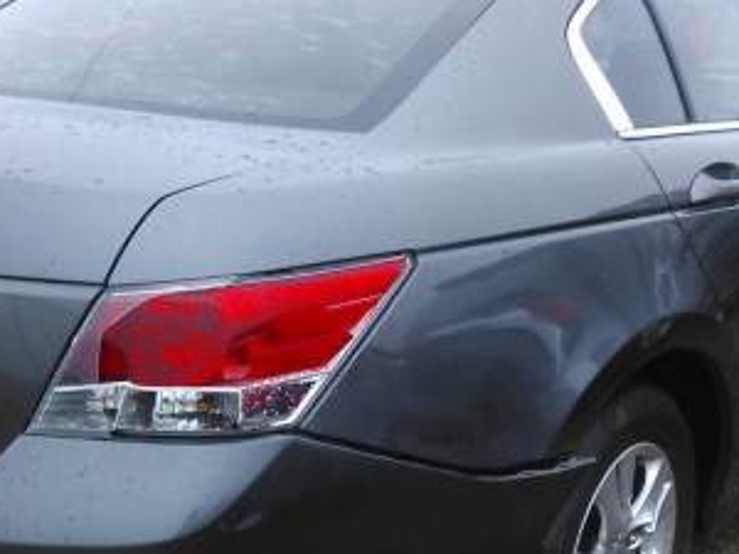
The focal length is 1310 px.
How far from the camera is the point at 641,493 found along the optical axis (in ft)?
8.56

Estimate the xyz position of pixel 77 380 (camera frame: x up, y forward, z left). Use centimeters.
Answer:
(-15, 183, 41)

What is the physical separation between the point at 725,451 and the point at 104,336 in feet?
5.20

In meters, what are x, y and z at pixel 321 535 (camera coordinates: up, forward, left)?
(-0.37, 1.85, 0.07)

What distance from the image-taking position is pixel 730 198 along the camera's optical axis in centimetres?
271

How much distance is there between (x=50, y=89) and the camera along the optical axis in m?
2.57

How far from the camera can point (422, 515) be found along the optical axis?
1.97 m

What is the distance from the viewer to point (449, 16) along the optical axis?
248 centimetres

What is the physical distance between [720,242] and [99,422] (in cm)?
139

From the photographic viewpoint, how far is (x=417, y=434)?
6.36 ft

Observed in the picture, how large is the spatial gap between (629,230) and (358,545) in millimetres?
839

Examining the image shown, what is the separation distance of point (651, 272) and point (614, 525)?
50 centimetres

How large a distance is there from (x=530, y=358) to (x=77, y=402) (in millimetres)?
727

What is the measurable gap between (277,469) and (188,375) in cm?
18

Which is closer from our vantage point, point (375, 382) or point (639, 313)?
point (375, 382)

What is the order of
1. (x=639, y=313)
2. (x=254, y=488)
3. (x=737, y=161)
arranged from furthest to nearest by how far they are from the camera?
(x=737, y=161), (x=639, y=313), (x=254, y=488)

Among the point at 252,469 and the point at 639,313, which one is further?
the point at 639,313

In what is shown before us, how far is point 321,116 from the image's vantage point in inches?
89.3

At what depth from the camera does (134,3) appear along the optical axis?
2.88 metres

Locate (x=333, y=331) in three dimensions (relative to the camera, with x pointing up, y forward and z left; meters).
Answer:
(-0.08, 1.87, 0.05)

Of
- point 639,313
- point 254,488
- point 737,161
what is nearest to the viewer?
point 254,488

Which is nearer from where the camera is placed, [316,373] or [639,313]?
[316,373]

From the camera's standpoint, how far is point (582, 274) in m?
2.24
